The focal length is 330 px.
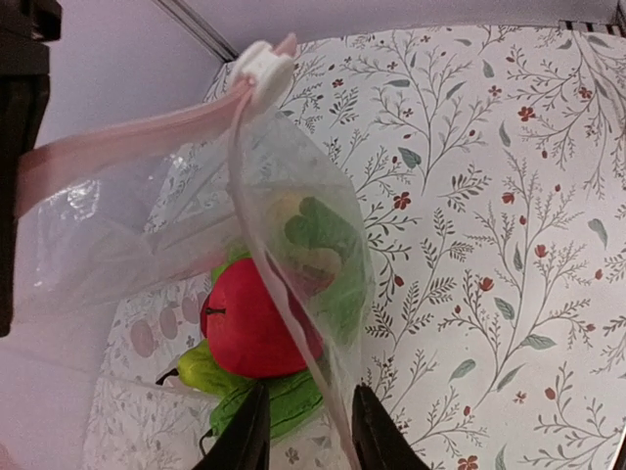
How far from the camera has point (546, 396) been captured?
0.194 m

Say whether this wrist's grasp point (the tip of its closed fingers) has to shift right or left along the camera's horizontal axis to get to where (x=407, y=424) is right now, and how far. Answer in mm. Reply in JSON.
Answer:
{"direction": "right", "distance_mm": 83}

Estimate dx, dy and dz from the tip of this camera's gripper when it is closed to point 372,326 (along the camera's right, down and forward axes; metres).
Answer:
(0.056, 0.035, 0.199)

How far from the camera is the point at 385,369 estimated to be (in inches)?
10.71

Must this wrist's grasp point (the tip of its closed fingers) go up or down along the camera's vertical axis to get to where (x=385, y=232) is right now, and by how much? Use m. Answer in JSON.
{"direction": "up", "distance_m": 0.050}

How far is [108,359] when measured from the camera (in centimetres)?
50.2

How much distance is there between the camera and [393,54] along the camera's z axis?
393mm

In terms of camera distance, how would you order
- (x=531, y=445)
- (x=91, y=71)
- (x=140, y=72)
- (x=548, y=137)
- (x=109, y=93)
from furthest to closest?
(x=140, y=72) > (x=109, y=93) > (x=91, y=71) > (x=548, y=137) > (x=531, y=445)

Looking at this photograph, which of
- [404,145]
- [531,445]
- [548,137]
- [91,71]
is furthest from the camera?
[91,71]

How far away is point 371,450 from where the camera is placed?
0.211ft

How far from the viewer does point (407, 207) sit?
31.5 centimetres

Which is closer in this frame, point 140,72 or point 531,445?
point 531,445

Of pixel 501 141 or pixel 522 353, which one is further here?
pixel 501 141

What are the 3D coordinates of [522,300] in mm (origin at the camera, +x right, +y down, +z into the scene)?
(174, 57, 231)

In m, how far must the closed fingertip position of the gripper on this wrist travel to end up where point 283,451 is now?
0.263

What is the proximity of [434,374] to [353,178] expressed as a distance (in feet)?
0.709

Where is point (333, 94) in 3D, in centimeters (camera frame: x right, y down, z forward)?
(3.1, -18.2, 42.1)

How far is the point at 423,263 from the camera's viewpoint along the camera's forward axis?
0.946 ft

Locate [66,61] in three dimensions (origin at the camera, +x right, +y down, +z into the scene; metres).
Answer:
(-0.401, -0.278, 0.398)

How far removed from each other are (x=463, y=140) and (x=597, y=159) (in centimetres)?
13.9

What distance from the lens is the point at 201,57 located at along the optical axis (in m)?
0.611

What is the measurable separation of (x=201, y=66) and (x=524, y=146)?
0.616 m

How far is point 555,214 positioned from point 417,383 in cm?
18.8

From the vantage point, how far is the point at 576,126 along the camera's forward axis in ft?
0.797

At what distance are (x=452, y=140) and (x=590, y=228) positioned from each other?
162mm

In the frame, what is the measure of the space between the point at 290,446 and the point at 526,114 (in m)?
0.411

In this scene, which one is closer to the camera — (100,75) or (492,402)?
(492,402)
